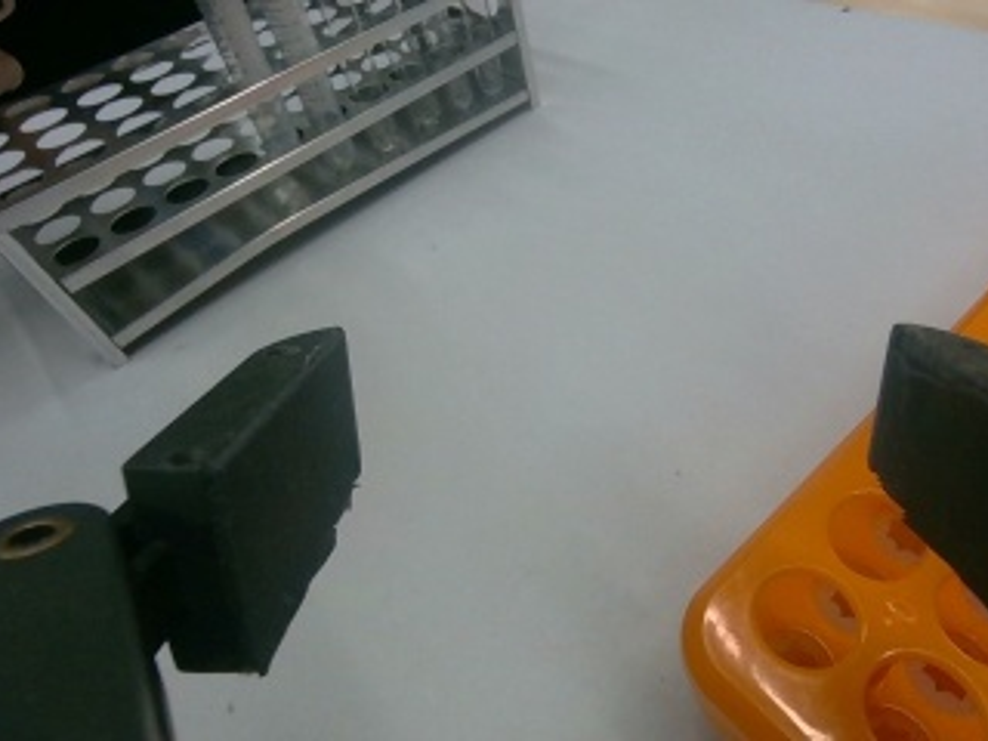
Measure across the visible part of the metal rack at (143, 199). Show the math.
Real span ≈ 23.8 cm
Edges: (8, 257), (522, 37)
Span in the image = √((522 - 8)² + (257 - 37)²) = 559 px
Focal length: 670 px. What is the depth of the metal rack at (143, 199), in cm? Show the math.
Distance = focal length · real span / span in the image = 670 · 23.8 / 559 = 28.5 cm
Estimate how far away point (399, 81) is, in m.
0.312
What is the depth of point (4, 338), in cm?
30.0
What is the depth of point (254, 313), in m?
0.284
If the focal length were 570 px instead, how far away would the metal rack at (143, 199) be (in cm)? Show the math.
Distance = focal length · real span / span in the image = 570 · 23.8 / 559 = 24.3 cm
